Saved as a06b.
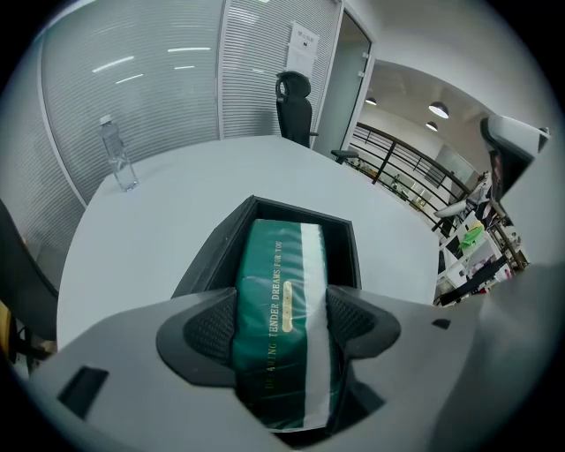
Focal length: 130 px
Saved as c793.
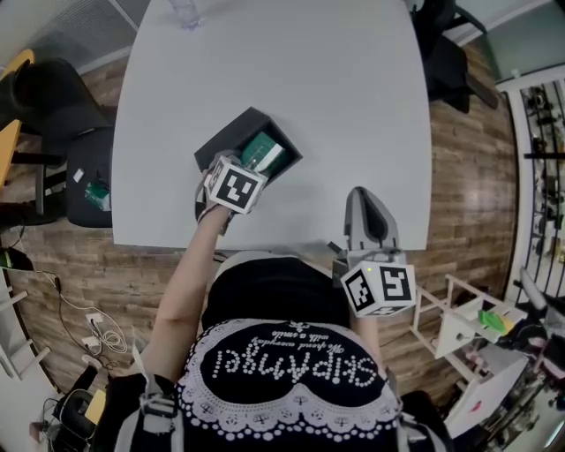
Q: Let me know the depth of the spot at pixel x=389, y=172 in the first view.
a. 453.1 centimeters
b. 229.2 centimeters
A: b. 229.2 centimeters
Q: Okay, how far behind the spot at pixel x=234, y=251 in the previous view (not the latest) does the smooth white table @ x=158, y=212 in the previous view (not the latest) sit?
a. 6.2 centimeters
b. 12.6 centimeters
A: b. 12.6 centimeters
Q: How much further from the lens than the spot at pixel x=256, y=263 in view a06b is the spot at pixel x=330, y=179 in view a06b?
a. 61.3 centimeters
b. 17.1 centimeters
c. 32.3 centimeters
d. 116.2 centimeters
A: c. 32.3 centimeters
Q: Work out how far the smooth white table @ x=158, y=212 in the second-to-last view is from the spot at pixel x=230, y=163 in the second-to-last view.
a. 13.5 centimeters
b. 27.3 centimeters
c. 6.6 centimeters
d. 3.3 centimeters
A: b. 27.3 centimeters
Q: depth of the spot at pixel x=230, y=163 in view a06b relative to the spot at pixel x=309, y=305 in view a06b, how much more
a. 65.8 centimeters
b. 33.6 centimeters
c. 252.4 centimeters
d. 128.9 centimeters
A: b. 33.6 centimeters
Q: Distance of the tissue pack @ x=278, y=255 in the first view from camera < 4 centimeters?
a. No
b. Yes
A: a. No
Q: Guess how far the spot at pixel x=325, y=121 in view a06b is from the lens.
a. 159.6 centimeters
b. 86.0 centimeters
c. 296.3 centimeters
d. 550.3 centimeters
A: a. 159.6 centimeters
